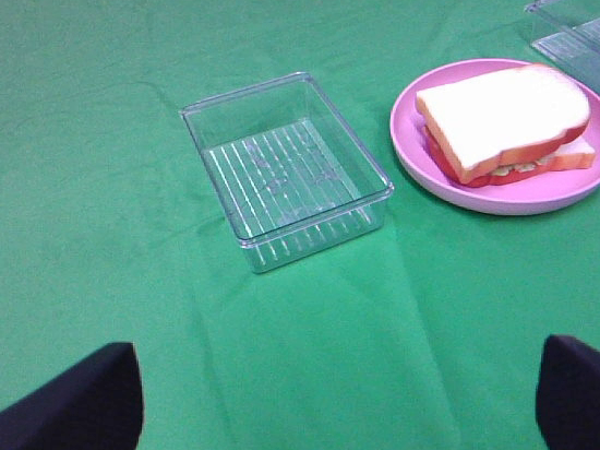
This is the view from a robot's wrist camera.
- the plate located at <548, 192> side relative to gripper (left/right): Right
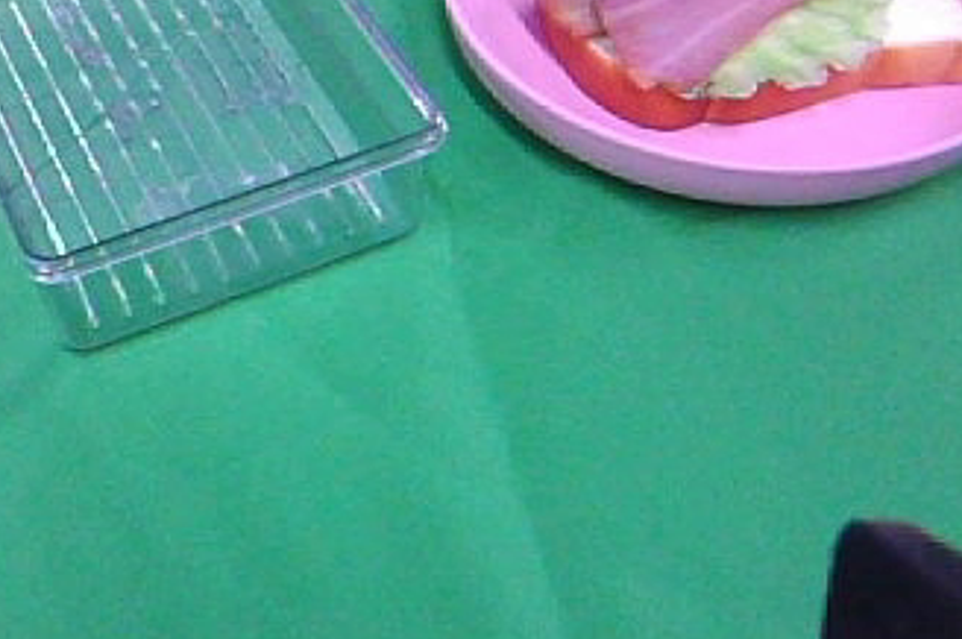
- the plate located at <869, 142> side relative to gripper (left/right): Right
